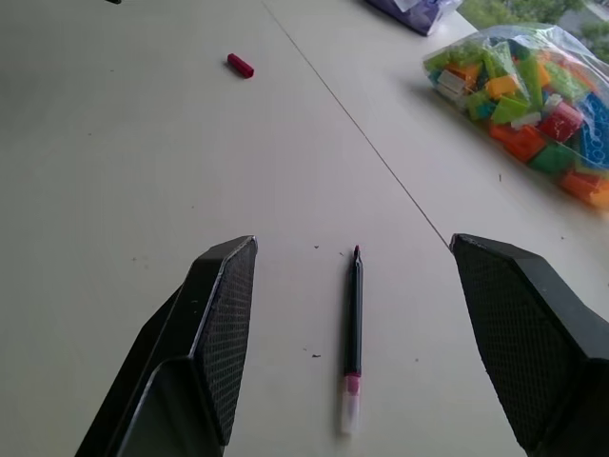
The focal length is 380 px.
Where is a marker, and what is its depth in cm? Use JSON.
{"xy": [352, 371], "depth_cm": 22.1}
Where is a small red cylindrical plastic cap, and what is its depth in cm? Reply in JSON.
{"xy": [242, 67], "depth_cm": 38.5}
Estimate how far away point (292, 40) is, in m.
0.468
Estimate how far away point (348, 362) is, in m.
0.226
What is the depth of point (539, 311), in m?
0.066
